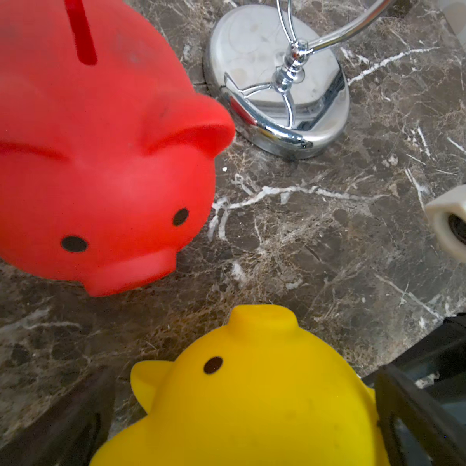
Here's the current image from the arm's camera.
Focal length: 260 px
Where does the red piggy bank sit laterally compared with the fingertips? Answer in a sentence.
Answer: It comes to 4.8 centimetres left.
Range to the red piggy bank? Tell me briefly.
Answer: Approximately 7.5 centimetres.
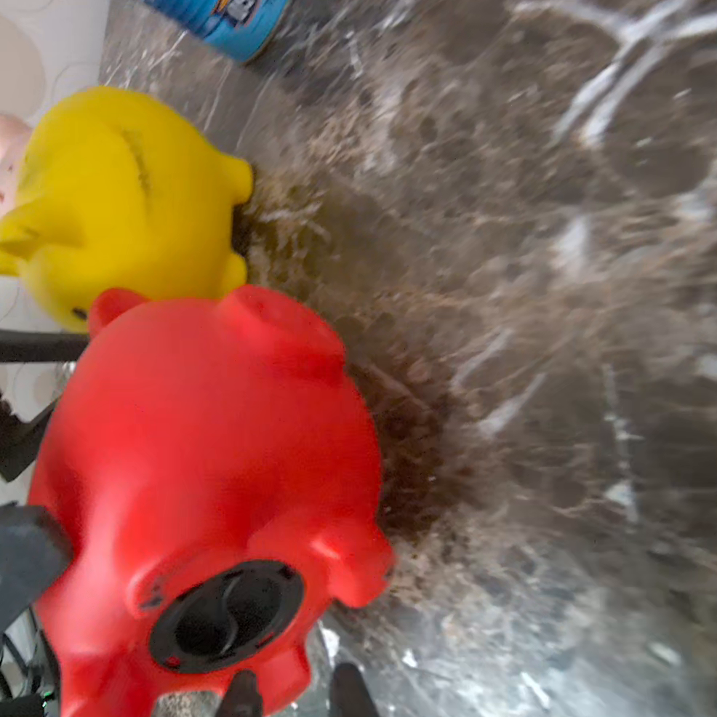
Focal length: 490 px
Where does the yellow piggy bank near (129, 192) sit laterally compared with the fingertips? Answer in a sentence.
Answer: It comes to 7.1 centimetres left.
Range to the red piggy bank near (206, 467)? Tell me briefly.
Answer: Approximately 10.9 centimetres.
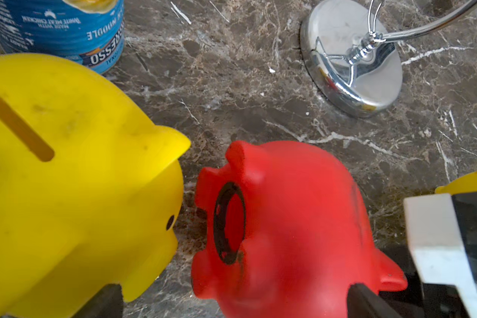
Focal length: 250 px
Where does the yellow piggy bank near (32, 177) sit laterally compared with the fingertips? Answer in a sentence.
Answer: It comes to 6.7 centimetres left.
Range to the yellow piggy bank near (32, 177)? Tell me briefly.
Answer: Approximately 8.5 centimetres.
